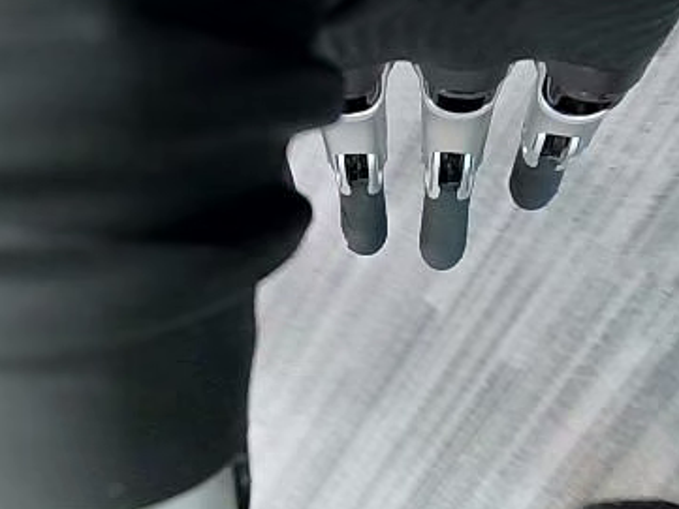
Determine whether the spot at pixel column 435, row 451 is positioned at a distance of less than 100 cm from the camera. True or false?
True
Determine whether the spot at pixel column 435, row 404 is positioned at a distance of less than 30 cm from the camera. True or false?
False
Determine whether the spot at pixel column 63, row 397 is positioned at a distance of less than 12 cm from the camera. True or false?
True
Determine whether the spot at pixel column 642, row 389 is positioned at a distance of less than 30 cm from the camera. True or false?
False
Determine whether the spot at pixel column 567, row 49 is positioned at a distance of less than 13 cm from the camera. True or false?
True
Determine whether the spot at pixel column 661, row 237 is positioned at a distance of less than 120 cm from the camera. True or false?
True
